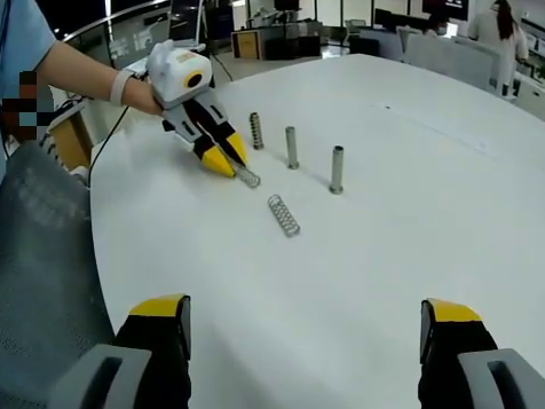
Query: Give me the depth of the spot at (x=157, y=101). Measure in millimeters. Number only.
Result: 285
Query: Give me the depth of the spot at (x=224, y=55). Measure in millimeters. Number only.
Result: 4854
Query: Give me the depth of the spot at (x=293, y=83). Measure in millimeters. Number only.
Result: 623
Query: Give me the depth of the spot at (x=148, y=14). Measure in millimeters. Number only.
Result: 4044
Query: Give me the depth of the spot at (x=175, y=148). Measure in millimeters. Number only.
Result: 415
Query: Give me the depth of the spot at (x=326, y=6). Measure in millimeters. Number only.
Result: 4339
